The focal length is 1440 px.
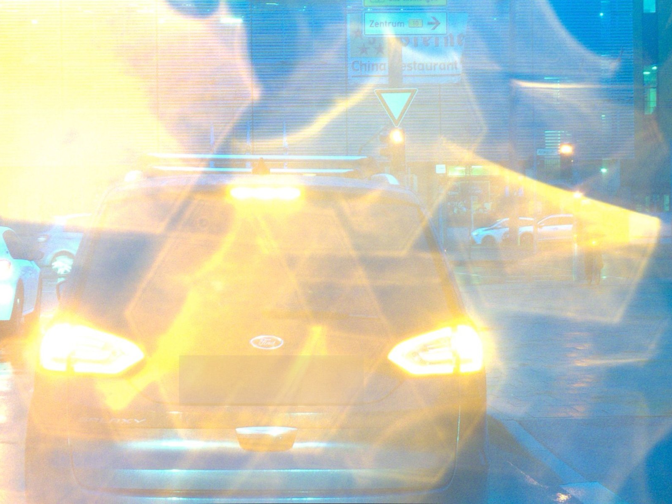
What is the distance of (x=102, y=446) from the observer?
5094mm

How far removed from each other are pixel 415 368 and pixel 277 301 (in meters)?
0.55

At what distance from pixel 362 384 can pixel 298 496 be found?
0.45 metres

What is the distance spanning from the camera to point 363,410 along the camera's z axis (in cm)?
505

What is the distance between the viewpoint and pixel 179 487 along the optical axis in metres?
5.04

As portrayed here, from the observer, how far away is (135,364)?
5136mm

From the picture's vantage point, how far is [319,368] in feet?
16.7

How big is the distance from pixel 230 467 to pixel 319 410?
14.6 inches

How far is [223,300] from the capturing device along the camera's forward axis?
511 centimetres

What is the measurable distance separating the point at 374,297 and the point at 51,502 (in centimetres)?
135

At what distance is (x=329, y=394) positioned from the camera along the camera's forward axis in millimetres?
5094

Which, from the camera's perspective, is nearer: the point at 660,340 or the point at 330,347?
the point at 330,347

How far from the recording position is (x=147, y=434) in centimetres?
501

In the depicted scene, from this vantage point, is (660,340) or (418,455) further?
(660,340)

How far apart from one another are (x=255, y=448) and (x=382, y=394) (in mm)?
488

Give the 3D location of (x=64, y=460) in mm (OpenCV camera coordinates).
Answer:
(-969, 738, 5113)

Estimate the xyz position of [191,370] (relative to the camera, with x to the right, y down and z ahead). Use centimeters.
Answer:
(-51, 42, 510)

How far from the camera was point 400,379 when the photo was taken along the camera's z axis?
17.2ft

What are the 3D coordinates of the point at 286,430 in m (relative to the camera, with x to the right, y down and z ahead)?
(-0.18, 0.63, 5.09)

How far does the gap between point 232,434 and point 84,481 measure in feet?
1.82

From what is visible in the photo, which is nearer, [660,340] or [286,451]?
[286,451]
